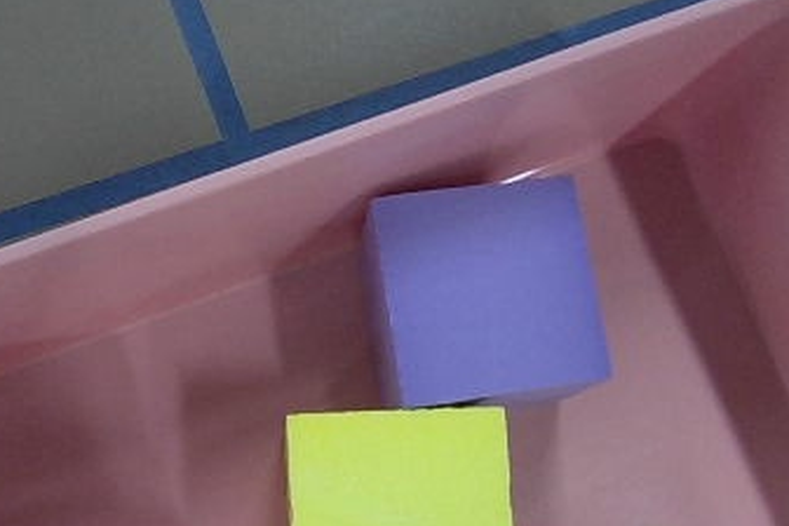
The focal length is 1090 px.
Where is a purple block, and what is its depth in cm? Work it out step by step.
Position in the image: (487, 292)
Edges: (376, 307), (595, 282)
Apparent size = sqrt((595 - 376)^2 + (307 - 282)^2) = 220 px
Real size: about 6.3 cm
Depth = focal length * real size / apparent size = 1090 * 6.3 / 220 = 31.2 cm
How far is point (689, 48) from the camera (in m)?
0.306
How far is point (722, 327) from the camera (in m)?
0.376
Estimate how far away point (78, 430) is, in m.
0.353
